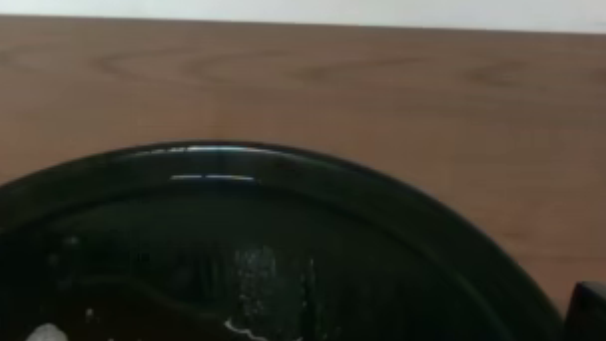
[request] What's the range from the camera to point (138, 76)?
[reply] 21.1 in.
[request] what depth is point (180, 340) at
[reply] 11.8 in.
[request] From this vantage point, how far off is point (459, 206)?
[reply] 15.4 in.
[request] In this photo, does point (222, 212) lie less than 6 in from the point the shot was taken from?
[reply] No.
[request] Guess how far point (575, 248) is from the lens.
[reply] 14.3 in.
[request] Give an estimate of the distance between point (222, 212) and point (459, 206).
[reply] 5.4 in.
